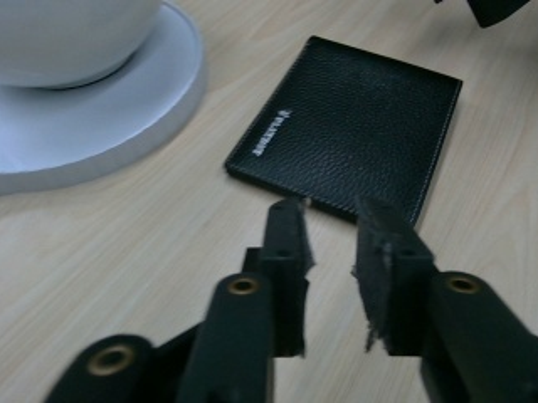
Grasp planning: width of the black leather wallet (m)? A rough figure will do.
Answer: 0.10 m
